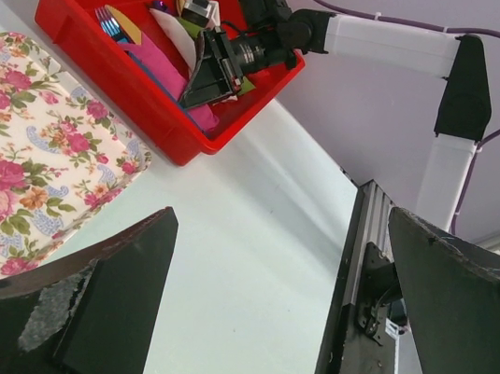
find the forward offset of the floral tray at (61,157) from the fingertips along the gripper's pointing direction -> ~18.1 cm
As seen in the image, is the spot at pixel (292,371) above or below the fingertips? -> below
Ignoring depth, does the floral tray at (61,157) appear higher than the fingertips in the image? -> yes
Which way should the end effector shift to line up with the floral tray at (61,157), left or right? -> left
